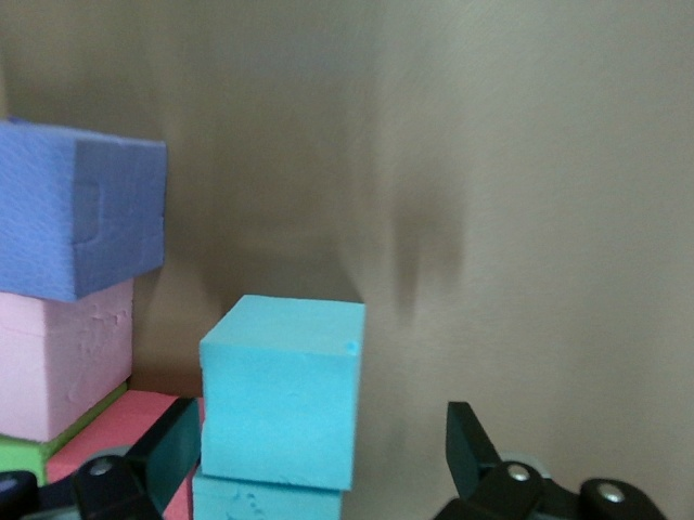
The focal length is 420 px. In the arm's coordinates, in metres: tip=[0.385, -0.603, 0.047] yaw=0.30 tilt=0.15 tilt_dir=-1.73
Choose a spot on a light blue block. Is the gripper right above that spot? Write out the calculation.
Light blue block: pixel (280, 358)
Where the gripper would land: (324, 423)
Error right in the picture ≈ -0.012 m
Error up in the picture ≈ 0.033 m
Picture right, in the arm's axes = (cos(yaw), sin(yaw)) = (cos(0.30), sin(0.30)) = (0.955, 0.296)
Picture up, in the arm's axes = (-sin(yaw), cos(yaw)) = (-0.296, 0.955)
Move = error right · picture right + error up · picture up = -0.012 · (0.955, 0.296) + 0.033 · (-0.296, 0.955) = (-0.021, 0.028) m
Goal = tip + move = (0.385, -0.603) + (-0.021, 0.028) = (0.364, -0.575) m
Distance to move = √((-0.021)² + 0.028²) = 0.035 m
Lined up (within 0.02 m)? 0.035 ≥ 0.02, so no
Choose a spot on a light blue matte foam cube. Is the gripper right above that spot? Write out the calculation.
Light blue matte foam cube: pixel (220, 498)
Where the gripper would land: (324, 423)
Error right in the picture ≈ -0.038 m
Error up in the picture ≈ -0.024 m
Picture right, in the arm's axes = (cos(yaw), sin(yaw)) = (cos(0.30), sin(0.30)) = (0.955, 0.296)
Picture up, in the arm's axes = (-sin(yaw), cos(yaw)) = (-0.296, 0.955)
Move = error right · picture right + error up · picture up = -0.038 · (0.955, 0.296) + (-0.024) · (-0.296, 0.955) = (-0.029, -0.034) m
Goal = tip + move = (0.385, -0.603) + (-0.029, -0.034) = (0.356, -0.637) m
Distance to move = √((-0.029)² + (-0.034)²) = 0.045 m
Lined up (within 0.02 m)? 0.045 ≥ 0.02, so no
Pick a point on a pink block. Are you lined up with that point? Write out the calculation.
Pink block: pixel (66, 352)
Where the gripper would land: (324, 423)
Error right in the picture ≈ -0.105 m
Error up in the picture ≈ 0.026 m
Picture right, in the arm's axes = (cos(yaw), sin(yaw)) = (cos(0.30), sin(0.30)) = (0.955, 0.296)
Picture up, in the arm's axes = (-sin(yaw), cos(yaw)) = (-0.296, 0.955)
Move = error right · picture right + error up · picture up = -0.105 · (0.955, 0.296) + 0.026 · (-0.296, 0.955) = (-0.108, -0.006) m
Goal = tip + move = (0.385, -0.603) + (-0.108, -0.006) = (0.277, -0.609) m
Distance to move = √((-0.108)² + (-0.006)²) = 0.108 m
Lined up (within 0.02 m)? 0.108 ≥ 0.02, so no
